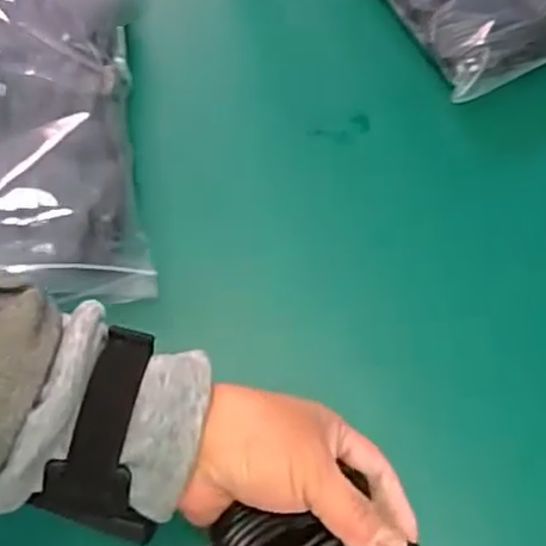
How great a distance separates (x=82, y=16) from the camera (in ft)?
1.677

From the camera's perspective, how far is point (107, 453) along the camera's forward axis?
0.334 meters

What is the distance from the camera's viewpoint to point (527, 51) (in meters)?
0.510

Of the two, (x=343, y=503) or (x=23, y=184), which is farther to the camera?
(x=23, y=184)

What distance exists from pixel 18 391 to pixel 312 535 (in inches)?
5.51

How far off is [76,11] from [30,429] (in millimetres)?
326

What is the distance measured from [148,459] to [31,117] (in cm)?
25.8

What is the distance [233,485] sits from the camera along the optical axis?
0.328 meters

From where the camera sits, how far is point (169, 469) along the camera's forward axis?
32.3 centimetres

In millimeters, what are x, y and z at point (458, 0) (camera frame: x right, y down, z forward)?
(136, -199, 510)

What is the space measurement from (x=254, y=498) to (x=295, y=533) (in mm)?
27

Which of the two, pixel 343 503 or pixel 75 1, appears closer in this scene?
pixel 343 503

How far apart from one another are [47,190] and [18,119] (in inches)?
2.03

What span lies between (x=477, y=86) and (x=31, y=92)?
0.307m

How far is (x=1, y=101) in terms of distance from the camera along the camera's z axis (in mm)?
491

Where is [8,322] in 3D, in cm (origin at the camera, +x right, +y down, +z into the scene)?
(-10.6, 1.8, 31.6)

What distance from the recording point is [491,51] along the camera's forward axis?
50.1 cm

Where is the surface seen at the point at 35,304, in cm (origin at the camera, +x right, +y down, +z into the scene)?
(-10.0, 1.2, 32.6)

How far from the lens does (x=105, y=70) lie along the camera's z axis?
0.508 meters

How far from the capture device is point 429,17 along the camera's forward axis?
0.512m
